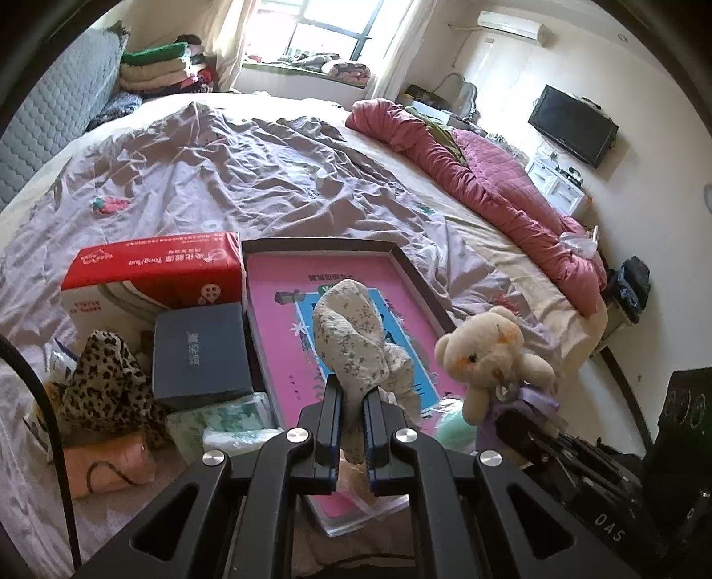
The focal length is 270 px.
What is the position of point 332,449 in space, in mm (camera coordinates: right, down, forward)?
(-6, 41, 74)

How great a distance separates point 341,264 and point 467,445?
26.8 centimetres

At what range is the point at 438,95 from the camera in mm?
2521

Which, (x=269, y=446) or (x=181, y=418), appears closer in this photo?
(x=269, y=446)

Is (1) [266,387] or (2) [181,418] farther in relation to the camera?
(1) [266,387]

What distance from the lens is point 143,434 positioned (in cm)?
14.7

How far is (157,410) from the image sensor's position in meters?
0.151

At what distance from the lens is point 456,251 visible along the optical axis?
19.17 inches

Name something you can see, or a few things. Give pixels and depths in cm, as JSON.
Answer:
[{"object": "pink tray", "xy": [276, 320], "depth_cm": 27.1}, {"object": "floral cloth", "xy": [351, 343], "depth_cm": 11.1}]

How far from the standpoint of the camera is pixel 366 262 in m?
0.383

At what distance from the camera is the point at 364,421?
9.1 centimetres

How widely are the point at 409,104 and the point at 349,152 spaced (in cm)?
273.5

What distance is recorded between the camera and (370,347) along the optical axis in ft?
0.370

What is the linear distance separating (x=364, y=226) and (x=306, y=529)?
441mm

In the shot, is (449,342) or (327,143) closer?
(449,342)

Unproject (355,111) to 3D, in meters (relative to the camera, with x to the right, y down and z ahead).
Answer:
(0.010, -0.891, 0.982)

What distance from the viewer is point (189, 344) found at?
6.79 inches

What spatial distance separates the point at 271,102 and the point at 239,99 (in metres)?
0.175
